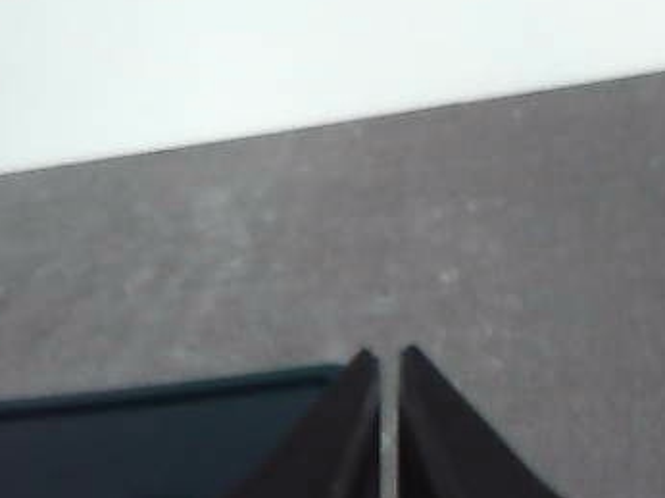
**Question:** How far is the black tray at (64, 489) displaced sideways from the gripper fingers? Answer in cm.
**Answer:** Left: 15.5 centimetres

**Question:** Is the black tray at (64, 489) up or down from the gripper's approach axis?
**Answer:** Down

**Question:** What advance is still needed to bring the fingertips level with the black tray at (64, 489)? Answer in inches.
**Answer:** 9.2 inches

